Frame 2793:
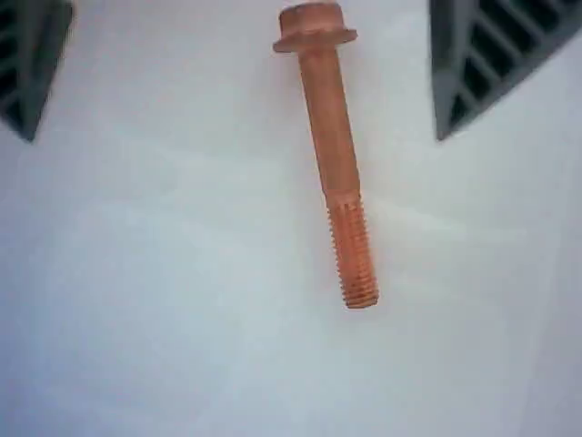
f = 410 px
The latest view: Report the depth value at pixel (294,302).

8.9 inches from the camera.

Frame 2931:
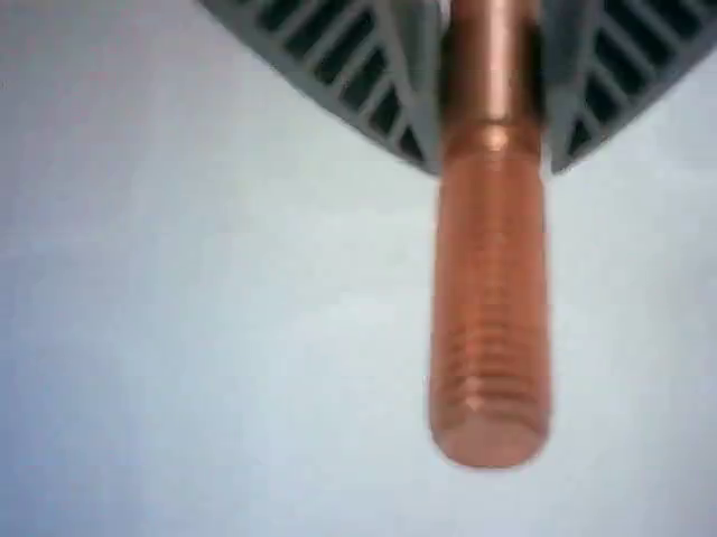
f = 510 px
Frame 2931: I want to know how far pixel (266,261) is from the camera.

Its depth is about 7.2 inches.

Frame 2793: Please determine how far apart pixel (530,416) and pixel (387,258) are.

Estimated: 4.6 inches.

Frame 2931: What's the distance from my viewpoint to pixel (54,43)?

Around 5.5 inches.

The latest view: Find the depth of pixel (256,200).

Pixel (256,200) sits about 6.7 inches away.

